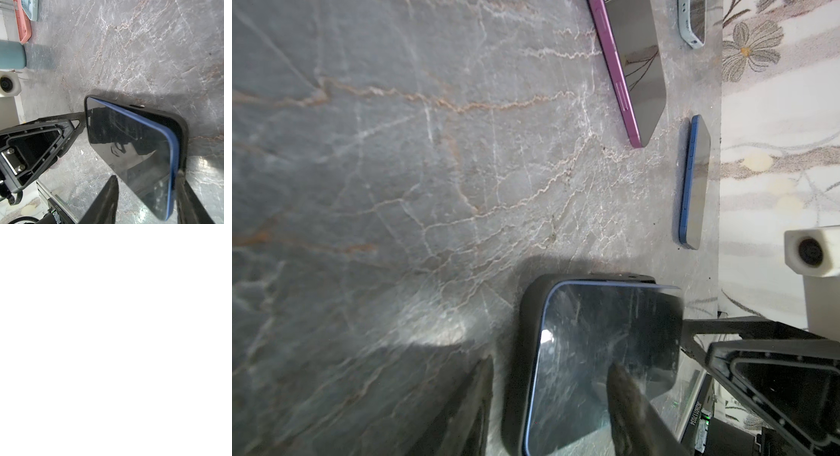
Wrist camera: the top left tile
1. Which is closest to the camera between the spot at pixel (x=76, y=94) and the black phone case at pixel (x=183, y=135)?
The closer one is the black phone case at pixel (x=183, y=135).
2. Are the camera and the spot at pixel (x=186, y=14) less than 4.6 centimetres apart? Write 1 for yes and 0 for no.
0
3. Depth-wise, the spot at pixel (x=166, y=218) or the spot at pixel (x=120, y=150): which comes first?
Pretty sure it's the spot at pixel (x=166, y=218).
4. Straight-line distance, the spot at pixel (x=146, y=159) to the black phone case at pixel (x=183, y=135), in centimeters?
The distance is about 3.6 centimetres.
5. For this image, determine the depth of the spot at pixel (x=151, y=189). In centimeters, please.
Approximately 12.1 centimetres.
